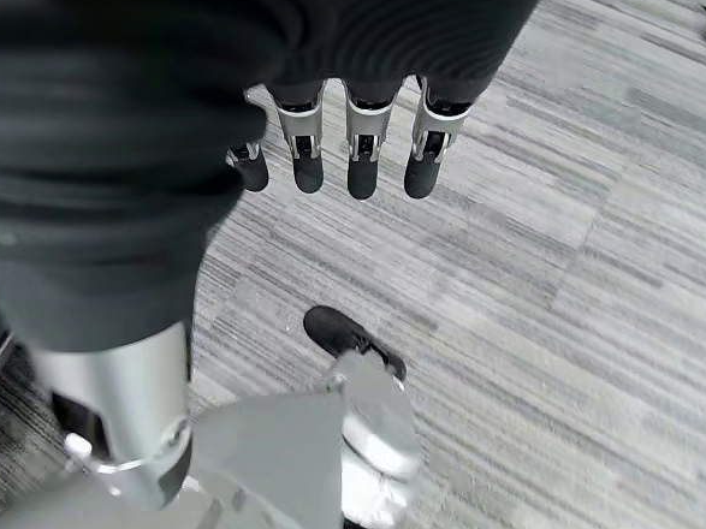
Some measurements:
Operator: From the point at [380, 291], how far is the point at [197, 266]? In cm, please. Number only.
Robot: 57.0
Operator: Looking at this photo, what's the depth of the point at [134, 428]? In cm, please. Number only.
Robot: 6.5
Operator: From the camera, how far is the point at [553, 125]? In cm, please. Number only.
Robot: 66.9
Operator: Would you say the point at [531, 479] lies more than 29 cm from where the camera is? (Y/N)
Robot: Y
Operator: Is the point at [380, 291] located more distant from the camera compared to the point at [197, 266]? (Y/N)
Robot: Y
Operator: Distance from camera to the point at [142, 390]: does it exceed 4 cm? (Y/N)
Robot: Y
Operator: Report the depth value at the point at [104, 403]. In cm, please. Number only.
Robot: 6.0
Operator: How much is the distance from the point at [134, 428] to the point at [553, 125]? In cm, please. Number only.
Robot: 75.9
